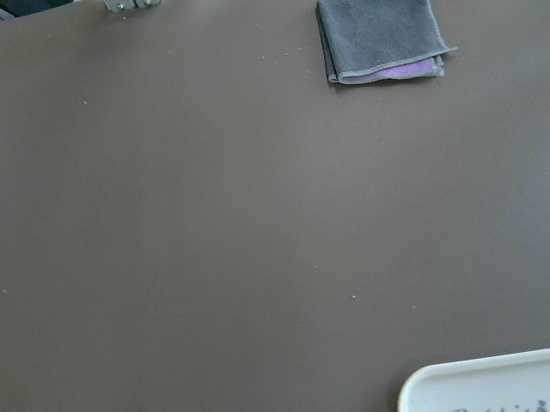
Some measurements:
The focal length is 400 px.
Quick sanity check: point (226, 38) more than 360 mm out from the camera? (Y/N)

Y.

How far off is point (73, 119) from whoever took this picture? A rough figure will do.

446 mm.

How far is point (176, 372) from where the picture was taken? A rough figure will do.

343 mm.

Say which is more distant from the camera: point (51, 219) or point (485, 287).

Point (51, 219).

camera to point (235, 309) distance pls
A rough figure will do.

357 mm.

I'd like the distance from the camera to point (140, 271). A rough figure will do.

377 mm.

